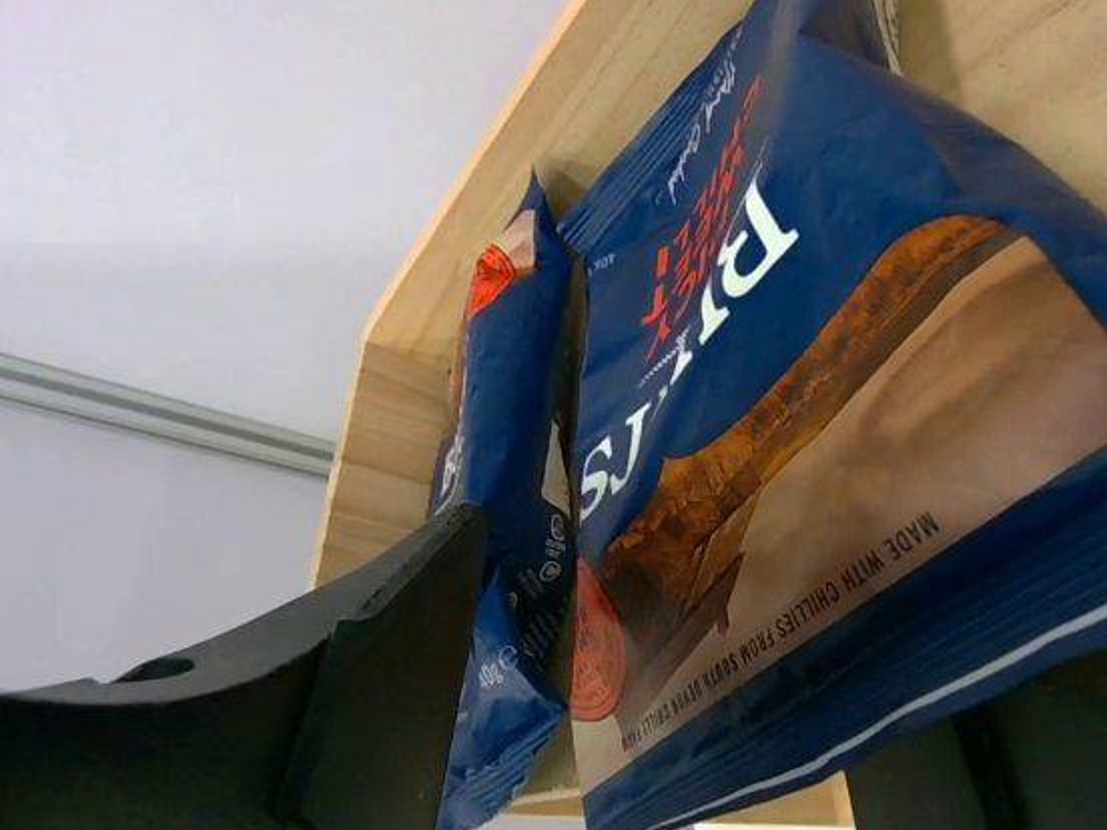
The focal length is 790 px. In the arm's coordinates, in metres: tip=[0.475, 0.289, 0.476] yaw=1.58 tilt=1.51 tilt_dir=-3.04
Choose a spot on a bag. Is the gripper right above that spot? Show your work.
Bag: at (502, 464)
Spot straight below the gripper: (640, 525)
Gap right in the picture: about -0.062 m
Gap up in the picture: about 0.044 m
Picture right, in the arm's axes = (cos(yaw), sin(yaw)) = (cos(1.58), sin(1.58)) = (-0.009, 1.000)
Picture up, in the arm's axes = (-sin(yaw), cos(yaw)) = (-1.000, -0.009)
Move = gap right * picture right + gap up * picture up = -0.062 * (-0.009, 1.000) + 0.044 * (-1.000, -0.009) = (-0.043, -0.062) m
Goal = tip + move = (0.475, 0.289) + (-0.043, -0.062) = (0.432, 0.227) m
Length of the move = sqrt((-0.043)^2 + (-0.062)^2) = 0.075 m
Lined up (within 0.02 m)? 0.075 >= 0.02, so no
